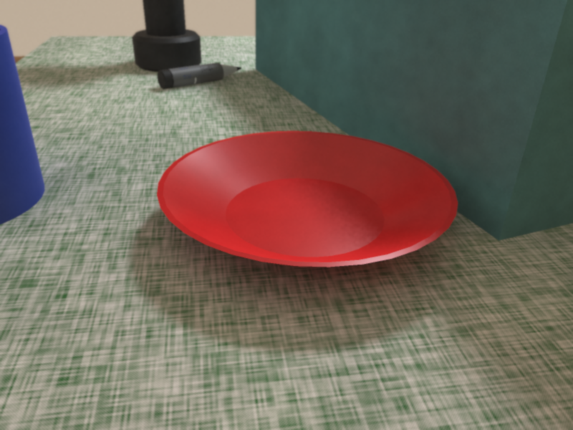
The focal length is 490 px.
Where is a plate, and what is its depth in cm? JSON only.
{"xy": [306, 198], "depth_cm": 27.9}
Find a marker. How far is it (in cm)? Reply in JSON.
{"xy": [194, 74], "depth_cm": 48.2}
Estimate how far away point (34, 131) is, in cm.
36.9
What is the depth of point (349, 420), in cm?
15.7
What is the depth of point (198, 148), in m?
0.291
